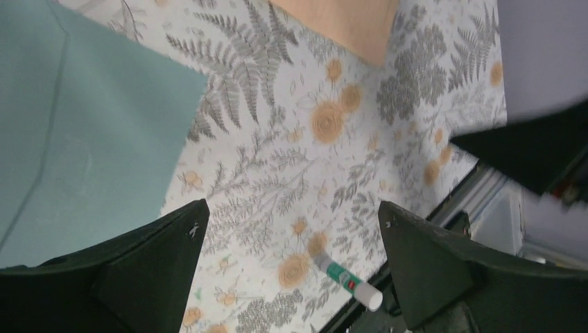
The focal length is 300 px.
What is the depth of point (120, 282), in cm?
7.6
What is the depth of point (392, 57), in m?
0.36
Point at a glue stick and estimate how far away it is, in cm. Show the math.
Location: (366, 294)
Opposite edges: (316, 256), (380, 305)
Apparent size = √((380 − 316)² + (305 − 256)²) = 81 px
True size ≈ 9.0 cm
Distance = focal length × true size ÷ apparent size = 300 × 9.0 ÷ 81 = 33.3 cm
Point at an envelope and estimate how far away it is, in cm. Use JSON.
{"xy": [98, 98], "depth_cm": 21.0}
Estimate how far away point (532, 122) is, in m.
0.22
